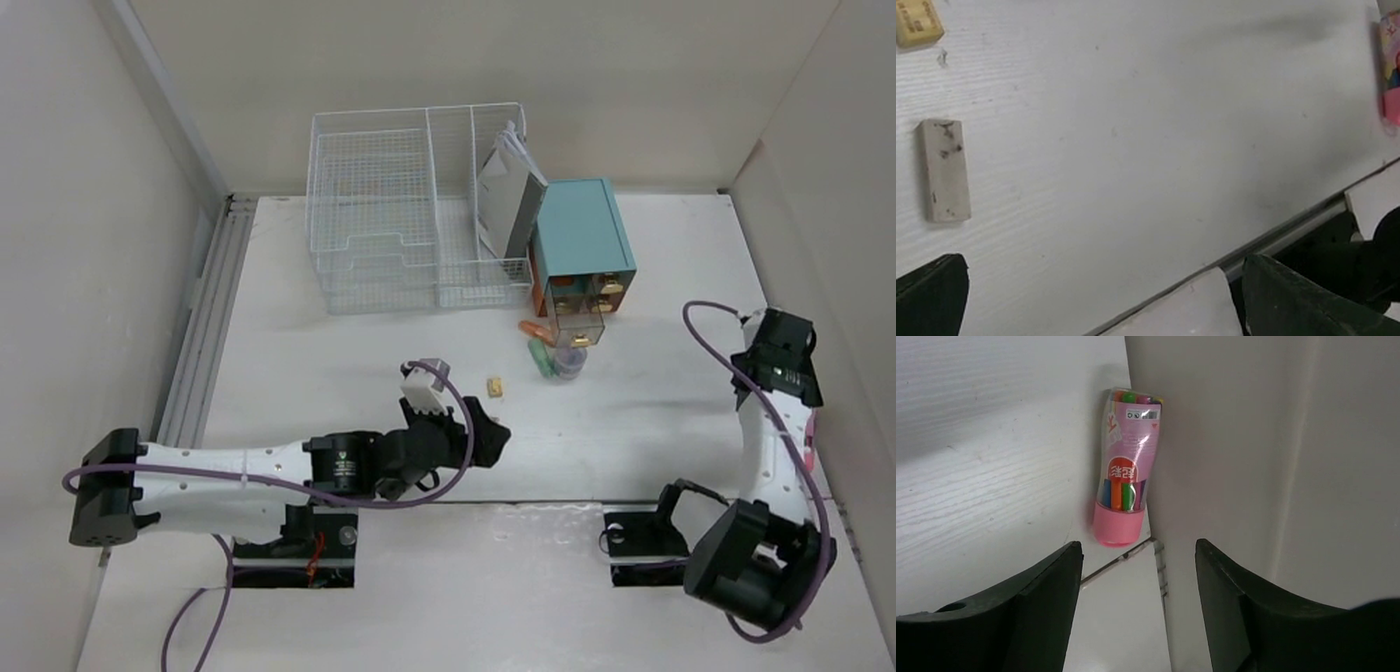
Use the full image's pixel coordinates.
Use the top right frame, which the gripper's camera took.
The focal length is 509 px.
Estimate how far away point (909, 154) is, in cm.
26.7
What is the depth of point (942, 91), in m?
0.281
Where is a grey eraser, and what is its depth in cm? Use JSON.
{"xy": [946, 169], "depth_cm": 26.6}
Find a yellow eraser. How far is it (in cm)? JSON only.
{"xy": [911, 11], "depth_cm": 26.3}
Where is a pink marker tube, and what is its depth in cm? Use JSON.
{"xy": [1399, 66], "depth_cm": 57.2}
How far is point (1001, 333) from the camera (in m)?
0.286
